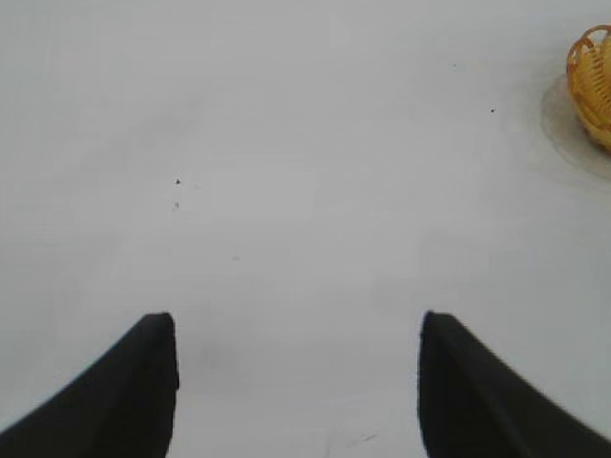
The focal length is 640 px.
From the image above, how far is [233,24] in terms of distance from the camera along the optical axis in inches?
20.88

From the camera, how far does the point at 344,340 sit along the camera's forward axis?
0.37 metres

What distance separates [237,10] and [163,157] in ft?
0.55

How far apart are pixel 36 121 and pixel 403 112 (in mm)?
272

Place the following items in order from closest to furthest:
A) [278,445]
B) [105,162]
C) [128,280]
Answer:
[278,445] < [128,280] < [105,162]

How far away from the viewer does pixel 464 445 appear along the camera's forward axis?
3.88 inches

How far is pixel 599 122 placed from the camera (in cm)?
41.9

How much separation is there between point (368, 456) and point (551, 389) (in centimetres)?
10.6

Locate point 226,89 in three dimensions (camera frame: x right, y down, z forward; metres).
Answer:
(-0.061, -0.107, 0.488)

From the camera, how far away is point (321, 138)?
1.498 ft

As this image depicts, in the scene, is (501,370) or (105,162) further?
(105,162)

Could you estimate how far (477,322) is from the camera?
37.4 centimetres

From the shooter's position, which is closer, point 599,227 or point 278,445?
point 278,445

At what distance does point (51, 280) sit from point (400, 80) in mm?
288

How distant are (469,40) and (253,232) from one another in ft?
0.81

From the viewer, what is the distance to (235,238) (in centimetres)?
41.1

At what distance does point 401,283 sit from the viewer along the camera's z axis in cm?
38.9

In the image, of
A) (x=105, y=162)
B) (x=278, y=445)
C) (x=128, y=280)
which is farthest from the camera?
(x=105, y=162)

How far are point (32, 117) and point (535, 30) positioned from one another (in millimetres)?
399

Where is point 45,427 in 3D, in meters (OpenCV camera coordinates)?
(-0.033, 0.025, 0.081)

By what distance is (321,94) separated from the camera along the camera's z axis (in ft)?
1.58

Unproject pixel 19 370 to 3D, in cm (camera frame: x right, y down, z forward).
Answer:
(-16.3, 8.1, 36.5)

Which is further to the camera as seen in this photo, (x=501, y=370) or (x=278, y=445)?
(x=278, y=445)
